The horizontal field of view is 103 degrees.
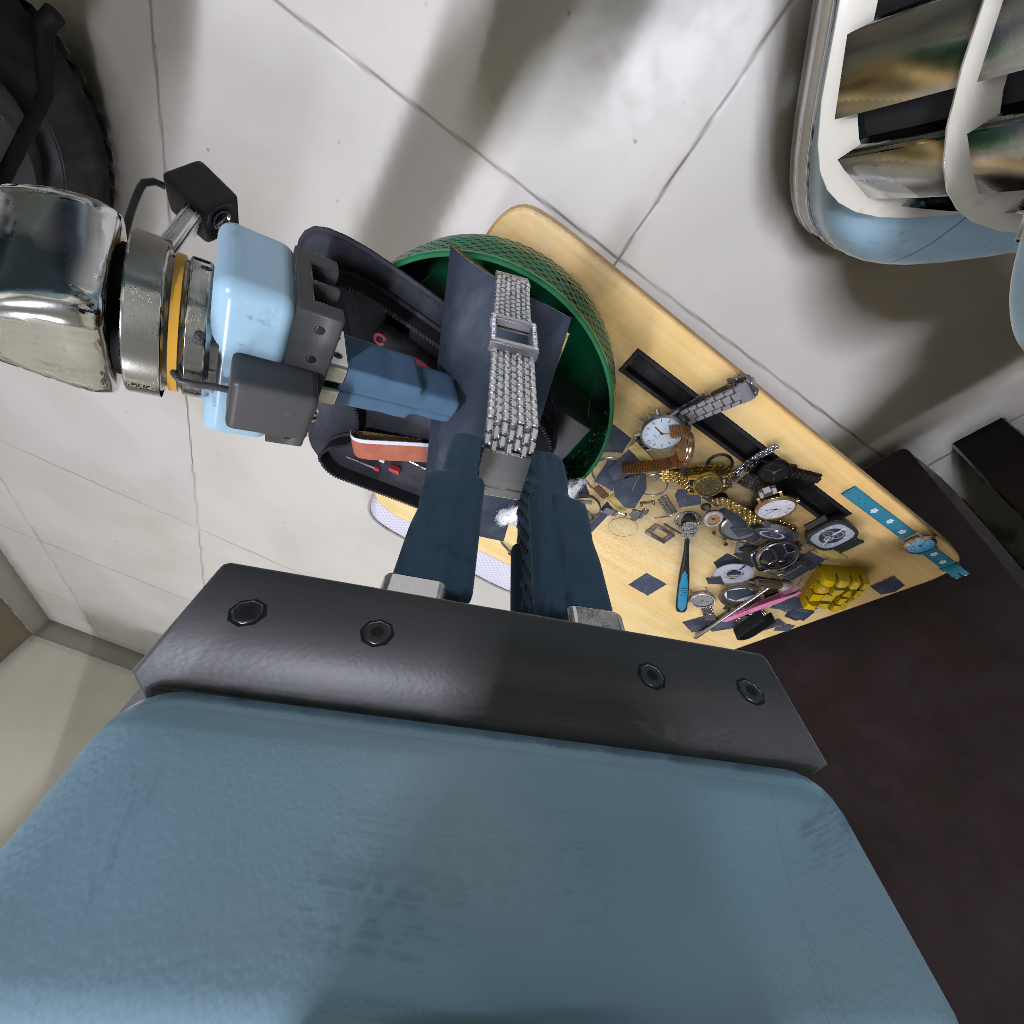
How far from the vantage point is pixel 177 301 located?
0.556ft

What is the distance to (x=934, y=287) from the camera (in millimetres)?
499

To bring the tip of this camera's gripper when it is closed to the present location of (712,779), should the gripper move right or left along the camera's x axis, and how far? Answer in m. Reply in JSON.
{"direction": "right", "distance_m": 0.031}

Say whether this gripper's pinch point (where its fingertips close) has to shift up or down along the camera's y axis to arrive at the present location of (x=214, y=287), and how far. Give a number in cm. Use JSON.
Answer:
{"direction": "up", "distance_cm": 7.7}

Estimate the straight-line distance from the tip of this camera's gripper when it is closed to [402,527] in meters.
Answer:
0.832

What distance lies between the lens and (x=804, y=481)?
0.406 m

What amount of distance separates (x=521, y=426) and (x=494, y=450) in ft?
0.043

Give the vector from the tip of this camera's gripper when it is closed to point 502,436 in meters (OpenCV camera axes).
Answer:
(0.001, -0.013, -0.009)

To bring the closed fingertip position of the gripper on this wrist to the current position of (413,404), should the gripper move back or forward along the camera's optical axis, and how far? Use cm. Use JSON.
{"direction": "forward", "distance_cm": 10.7}

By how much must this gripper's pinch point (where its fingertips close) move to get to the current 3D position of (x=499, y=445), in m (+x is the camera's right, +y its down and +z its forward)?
(0.000, -0.010, -0.009)

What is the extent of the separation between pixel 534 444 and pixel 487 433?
0.057 ft

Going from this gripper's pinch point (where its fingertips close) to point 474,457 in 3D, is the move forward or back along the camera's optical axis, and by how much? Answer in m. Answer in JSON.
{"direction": "back", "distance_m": 0.023}

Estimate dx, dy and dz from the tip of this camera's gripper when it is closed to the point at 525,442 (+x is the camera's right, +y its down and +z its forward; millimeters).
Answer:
(9, -11, -8)

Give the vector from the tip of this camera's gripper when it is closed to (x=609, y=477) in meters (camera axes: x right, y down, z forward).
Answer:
(0.111, -0.024, 0.294)

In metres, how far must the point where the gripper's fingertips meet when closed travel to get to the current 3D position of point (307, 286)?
0.132

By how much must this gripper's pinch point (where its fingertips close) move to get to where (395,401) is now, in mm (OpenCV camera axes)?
(-68, -55, 100)

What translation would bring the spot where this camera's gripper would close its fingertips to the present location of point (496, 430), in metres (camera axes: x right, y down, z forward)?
(-0.001, -0.015, -0.010)

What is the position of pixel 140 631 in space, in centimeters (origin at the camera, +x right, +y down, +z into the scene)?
(-183.3, 59.0, 200.9)

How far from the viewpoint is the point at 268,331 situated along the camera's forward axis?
0.598ft
